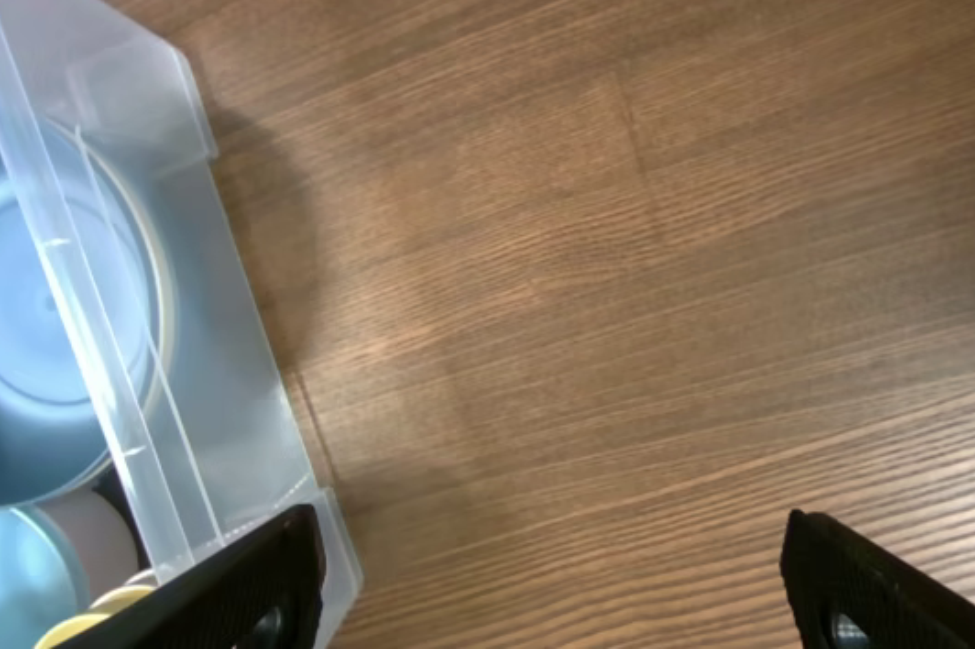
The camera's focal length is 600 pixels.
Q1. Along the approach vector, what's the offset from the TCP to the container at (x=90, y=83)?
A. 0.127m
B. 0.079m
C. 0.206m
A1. C

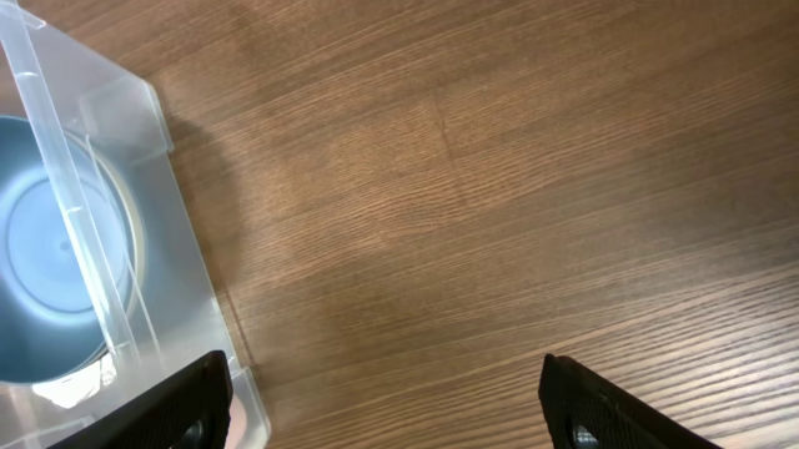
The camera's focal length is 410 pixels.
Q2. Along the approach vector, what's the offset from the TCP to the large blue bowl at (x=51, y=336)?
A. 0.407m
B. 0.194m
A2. B

